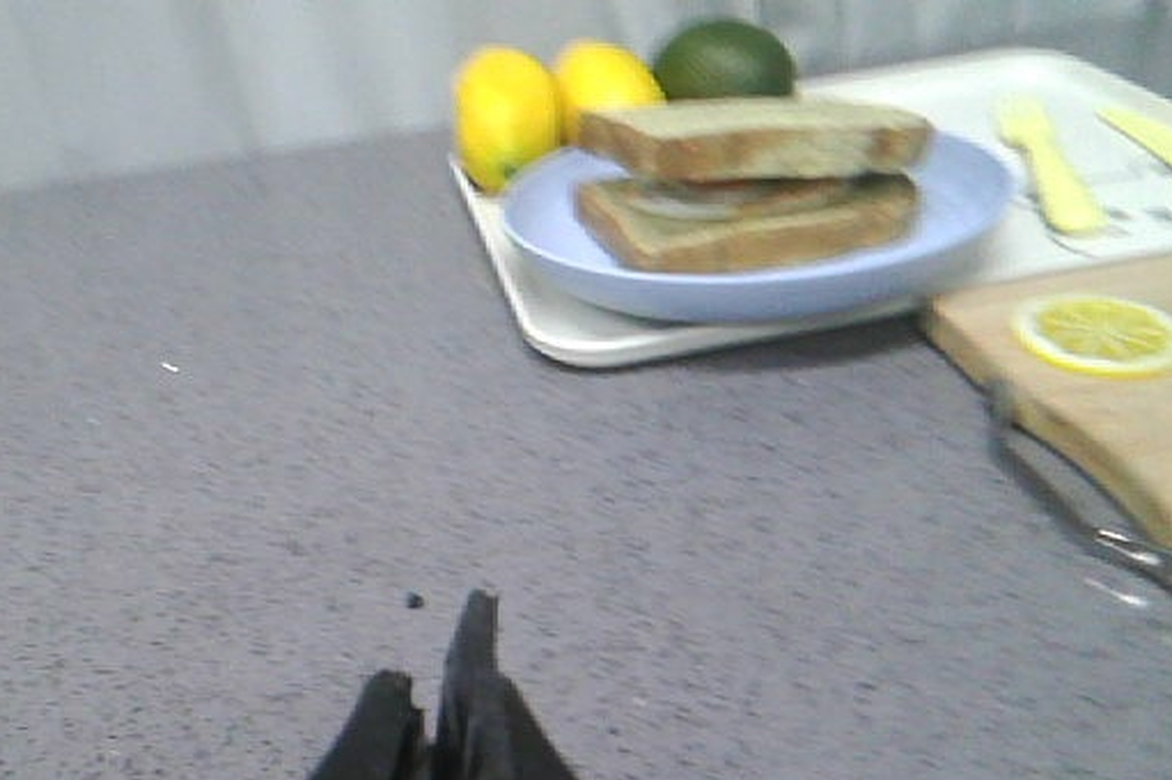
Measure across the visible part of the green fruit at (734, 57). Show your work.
True size ≈ 7.2 cm
Endpoints: (656, 61), (789, 55)
Size in pixels = √((789 - 656)² + (61 - 55)²) = 133 px
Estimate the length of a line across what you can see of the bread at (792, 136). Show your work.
True size ≈ 15.5 cm
Endpoints: (579, 143), (929, 133)
Size in pixels = √((929 - 579)² + (143 - 133)²) = 350 px
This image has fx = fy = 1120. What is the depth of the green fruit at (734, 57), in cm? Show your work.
Distance = focal length × true size / size in pixels = 1120 × 7.2 / 133 = 60.6 cm
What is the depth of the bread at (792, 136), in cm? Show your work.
Distance = focal length × true size / size in pixels = 1120 × 15.5 / 350 = 49.6 cm
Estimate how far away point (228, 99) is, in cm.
73.0
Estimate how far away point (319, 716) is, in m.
0.333
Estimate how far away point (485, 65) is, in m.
0.628
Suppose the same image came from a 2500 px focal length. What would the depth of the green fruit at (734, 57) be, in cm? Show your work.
Distance = focal length × true size / size in pixels = 2500 × 7.2 / 133 = 135.3 cm
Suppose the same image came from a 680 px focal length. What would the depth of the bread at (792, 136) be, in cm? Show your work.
Distance = focal length × true size / size in pixels = 680 × 15.5 / 350 = 30.1 cm
